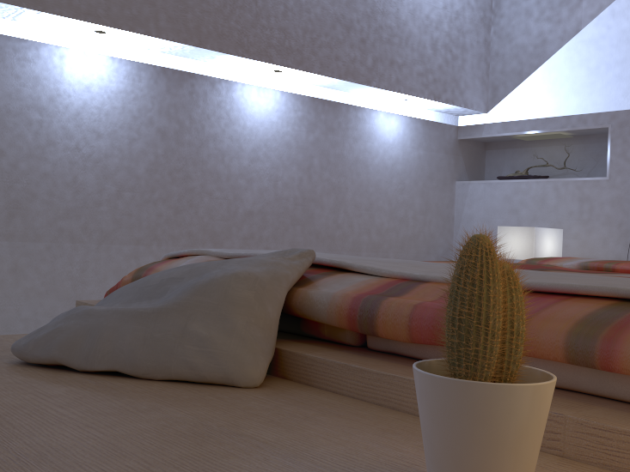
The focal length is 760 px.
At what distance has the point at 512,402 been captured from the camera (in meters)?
0.73

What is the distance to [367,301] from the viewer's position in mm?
1356

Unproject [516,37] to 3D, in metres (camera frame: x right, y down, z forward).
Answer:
(1.21, -1.20, 4.60)

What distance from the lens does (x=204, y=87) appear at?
3638 millimetres

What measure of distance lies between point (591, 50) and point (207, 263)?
3415 mm

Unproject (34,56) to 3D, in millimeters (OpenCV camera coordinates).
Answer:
(-1153, -741, 3089)

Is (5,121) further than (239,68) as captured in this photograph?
No

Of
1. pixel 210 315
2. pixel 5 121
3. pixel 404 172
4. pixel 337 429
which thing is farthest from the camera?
pixel 404 172

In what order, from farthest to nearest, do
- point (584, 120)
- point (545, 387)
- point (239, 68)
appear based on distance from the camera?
point (584, 120), point (239, 68), point (545, 387)

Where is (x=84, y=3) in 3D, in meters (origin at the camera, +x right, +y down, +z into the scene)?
(-0.92, -0.93, 2.99)

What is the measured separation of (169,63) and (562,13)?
232 centimetres

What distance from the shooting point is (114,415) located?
3.44 feet

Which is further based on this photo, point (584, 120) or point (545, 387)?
point (584, 120)

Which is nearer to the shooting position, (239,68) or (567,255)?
(239,68)

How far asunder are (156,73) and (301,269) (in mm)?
2218

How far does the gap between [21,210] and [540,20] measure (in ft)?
10.2

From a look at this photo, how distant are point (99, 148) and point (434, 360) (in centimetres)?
272

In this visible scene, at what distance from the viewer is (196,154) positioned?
142 inches

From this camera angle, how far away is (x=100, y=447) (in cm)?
90

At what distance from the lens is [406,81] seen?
4.25 metres

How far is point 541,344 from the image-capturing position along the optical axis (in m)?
1.09

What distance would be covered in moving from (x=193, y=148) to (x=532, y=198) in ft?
6.75

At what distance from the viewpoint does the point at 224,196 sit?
373 centimetres
